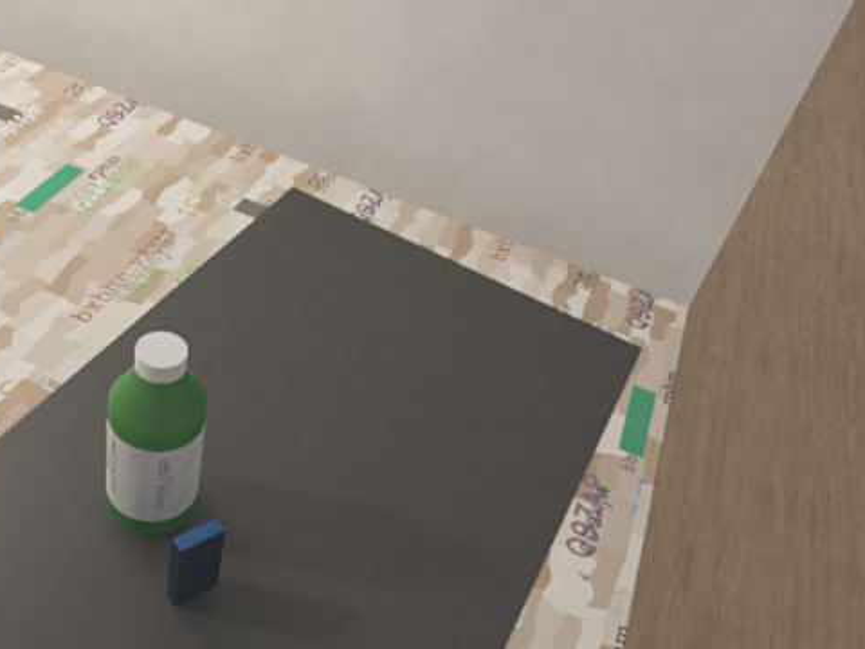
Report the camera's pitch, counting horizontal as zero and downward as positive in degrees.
40
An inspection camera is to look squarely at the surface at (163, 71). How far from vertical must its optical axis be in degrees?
90
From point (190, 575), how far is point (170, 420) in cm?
10
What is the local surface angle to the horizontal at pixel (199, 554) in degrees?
89
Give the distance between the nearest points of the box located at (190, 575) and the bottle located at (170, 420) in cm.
4
